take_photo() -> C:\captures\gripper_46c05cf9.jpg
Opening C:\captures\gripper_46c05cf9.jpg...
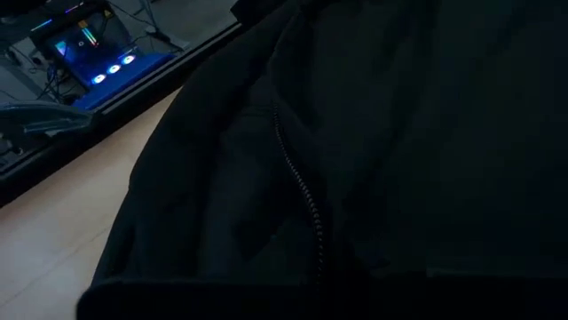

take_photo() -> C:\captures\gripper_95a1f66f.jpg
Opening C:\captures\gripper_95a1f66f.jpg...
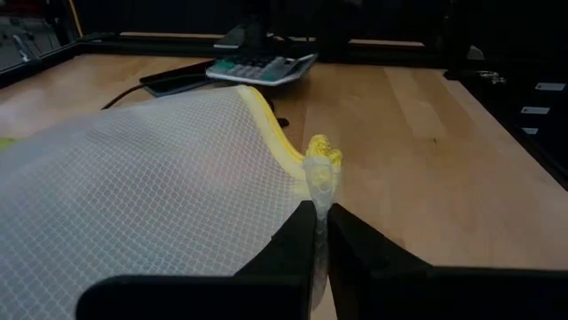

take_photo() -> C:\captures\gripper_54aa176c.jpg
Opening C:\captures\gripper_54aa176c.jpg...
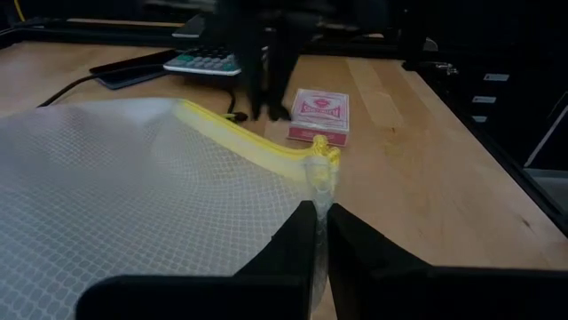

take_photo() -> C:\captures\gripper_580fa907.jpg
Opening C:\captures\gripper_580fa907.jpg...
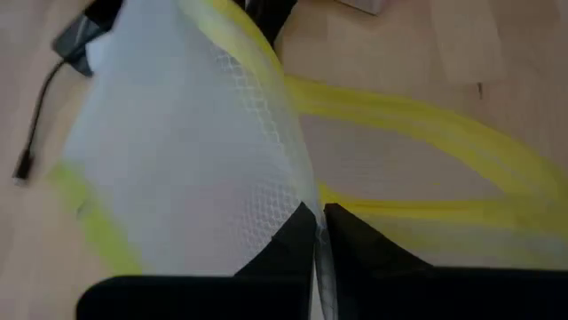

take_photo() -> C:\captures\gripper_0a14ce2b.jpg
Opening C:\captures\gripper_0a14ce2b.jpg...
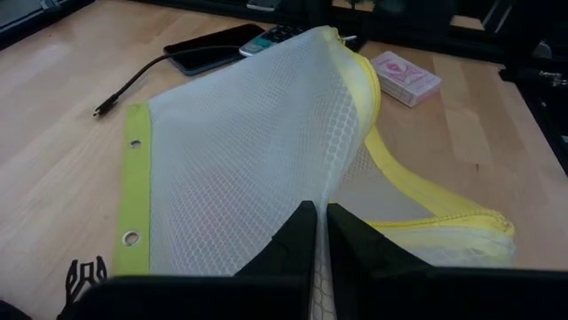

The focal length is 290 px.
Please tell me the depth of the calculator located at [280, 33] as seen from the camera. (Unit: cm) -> Roughly 43.3 centimetres.
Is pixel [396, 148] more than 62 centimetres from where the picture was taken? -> no
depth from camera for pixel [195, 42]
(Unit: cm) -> Somewhere near 43.8 centimetres.
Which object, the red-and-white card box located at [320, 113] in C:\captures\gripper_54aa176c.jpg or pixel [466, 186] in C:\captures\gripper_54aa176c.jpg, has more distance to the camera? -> The red-and-white card box located at [320, 113] in C:\captures\gripper_54aa176c.jpg, by depth.
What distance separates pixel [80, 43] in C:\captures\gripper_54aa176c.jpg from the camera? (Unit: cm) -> It's roughly 54.5 centimetres from the lens.
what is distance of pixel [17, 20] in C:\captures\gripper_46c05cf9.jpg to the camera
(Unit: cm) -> 181.9 centimetres or so.
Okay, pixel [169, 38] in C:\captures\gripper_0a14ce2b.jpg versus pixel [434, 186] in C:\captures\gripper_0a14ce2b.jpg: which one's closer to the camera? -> Pixel [434, 186] in C:\captures\gripper_0a14ce2b.jpg is closer.
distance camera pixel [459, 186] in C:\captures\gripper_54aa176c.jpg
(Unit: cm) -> Around 27.4 centimetres.
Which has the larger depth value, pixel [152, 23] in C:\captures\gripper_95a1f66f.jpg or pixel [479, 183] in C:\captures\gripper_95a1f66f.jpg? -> Pixel [152, 23] in C:\captures\gripper_95a1f66f.jpg sits farther back.
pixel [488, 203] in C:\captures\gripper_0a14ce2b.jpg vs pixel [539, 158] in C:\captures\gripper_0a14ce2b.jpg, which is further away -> The farther one is pixel [539, 158] in C:\captures\gripper_0a14ce2b.jpg.
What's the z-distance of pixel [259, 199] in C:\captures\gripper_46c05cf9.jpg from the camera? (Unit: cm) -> 14.0 centimetres from the camera.
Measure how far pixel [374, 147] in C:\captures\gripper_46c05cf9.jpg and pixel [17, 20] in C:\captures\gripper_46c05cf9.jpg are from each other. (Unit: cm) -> Around 258.8 centimetres.
